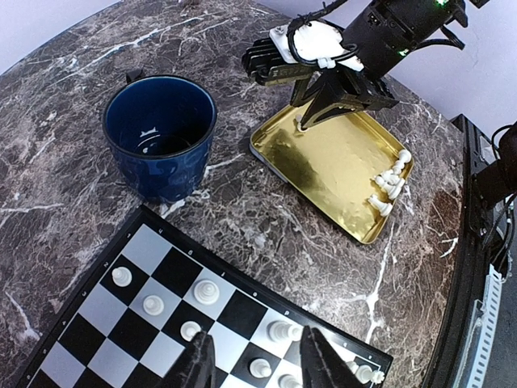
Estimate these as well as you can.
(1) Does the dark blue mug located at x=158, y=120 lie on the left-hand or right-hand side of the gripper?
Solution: Left
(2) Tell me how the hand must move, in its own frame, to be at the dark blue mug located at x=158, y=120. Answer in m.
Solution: Left 0.095 meters, up 0.050 meters and forward 0.200 meters
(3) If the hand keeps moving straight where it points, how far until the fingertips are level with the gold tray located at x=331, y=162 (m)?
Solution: 0.243 meters
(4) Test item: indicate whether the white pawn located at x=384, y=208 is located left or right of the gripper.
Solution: Right
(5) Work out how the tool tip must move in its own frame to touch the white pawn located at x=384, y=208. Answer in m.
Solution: Right 0.147 meters, down 0.044 meters and forward 0.196 meters
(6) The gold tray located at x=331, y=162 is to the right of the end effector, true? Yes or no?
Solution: Yes
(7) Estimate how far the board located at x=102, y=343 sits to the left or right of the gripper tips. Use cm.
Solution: Left 11.9 centimeters
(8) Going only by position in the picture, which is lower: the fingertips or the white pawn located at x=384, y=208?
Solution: The fingertips
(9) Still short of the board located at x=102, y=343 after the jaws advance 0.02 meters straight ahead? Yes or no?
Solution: Yes
